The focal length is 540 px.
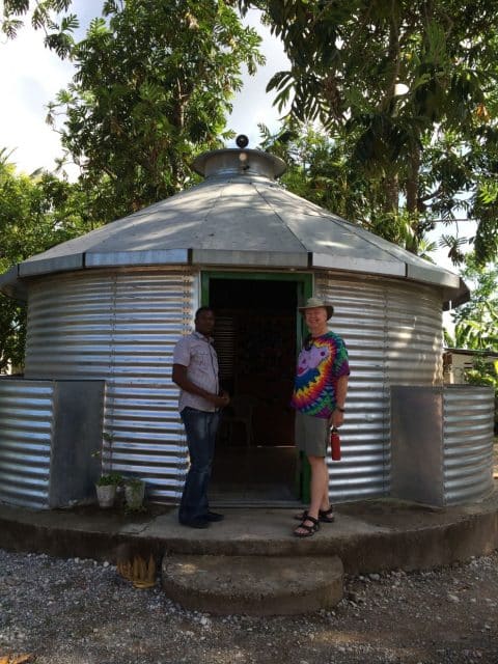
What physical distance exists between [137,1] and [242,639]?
15.2 meters

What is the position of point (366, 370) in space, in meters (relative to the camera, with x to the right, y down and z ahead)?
(1.26, 0.42, 5.75)

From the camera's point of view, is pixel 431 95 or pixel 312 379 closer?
pixel 312 379

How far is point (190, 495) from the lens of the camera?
4.64m

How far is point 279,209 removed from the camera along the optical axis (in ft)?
21.9

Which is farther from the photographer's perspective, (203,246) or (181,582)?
(203,246)

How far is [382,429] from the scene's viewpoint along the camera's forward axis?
19.0 ft

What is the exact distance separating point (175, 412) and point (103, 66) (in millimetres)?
12381

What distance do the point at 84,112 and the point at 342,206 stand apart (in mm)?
7666

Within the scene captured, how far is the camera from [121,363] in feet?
18.4

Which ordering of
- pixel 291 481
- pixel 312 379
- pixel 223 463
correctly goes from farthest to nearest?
1. pixel 223 463
2. pixel 291 481
3. pixel 312 379

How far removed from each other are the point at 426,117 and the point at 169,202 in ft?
11.1

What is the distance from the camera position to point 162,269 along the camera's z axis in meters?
5.57

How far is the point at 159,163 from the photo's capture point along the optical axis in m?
14.3

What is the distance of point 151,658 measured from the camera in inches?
126

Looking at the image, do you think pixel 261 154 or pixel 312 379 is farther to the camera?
pixel 261 154

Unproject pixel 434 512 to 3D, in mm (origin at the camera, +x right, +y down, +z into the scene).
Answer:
(1806, 1755, 5250)

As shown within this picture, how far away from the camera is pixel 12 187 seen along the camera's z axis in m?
16.2

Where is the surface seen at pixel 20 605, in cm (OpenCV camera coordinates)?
(-164, 196, 387)

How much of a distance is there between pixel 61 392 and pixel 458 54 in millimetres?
7931

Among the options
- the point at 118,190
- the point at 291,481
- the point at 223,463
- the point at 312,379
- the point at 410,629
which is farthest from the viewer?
the point at 118,190

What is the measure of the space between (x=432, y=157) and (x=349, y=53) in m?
9.76

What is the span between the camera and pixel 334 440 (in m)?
4.65
